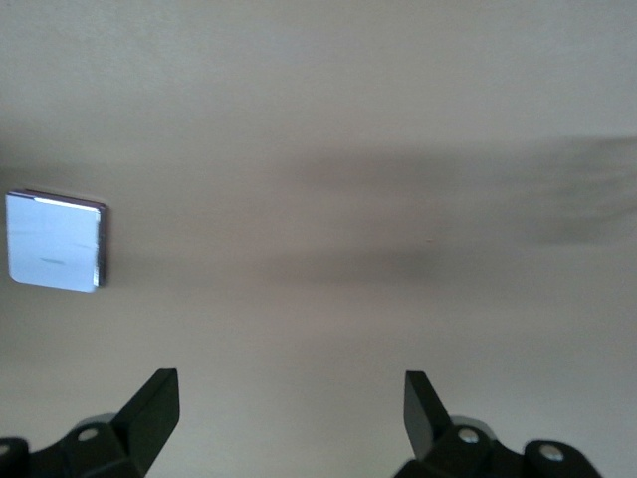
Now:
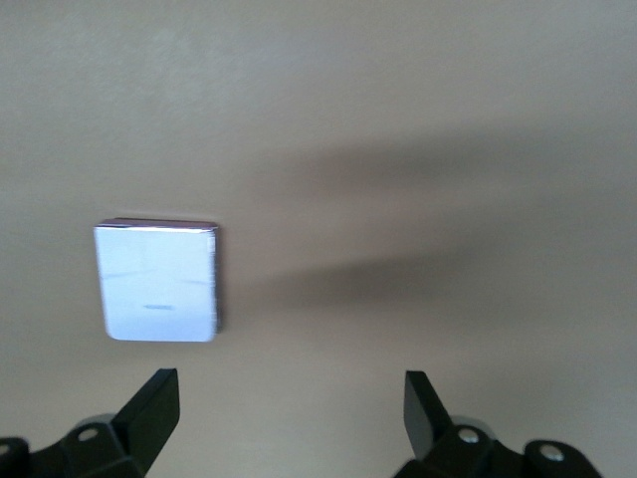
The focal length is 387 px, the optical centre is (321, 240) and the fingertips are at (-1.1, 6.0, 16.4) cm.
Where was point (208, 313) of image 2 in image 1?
[92, 270]
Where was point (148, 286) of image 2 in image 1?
[46, 244]
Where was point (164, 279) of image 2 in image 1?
[59, 240]
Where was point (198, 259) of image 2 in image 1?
[87, 229]
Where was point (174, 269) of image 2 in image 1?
[67, 234]
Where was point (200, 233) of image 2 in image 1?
[90, 210]
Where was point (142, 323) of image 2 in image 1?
[39, 271]
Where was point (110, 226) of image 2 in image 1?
[19, 195]
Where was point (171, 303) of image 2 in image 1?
[63, 259]
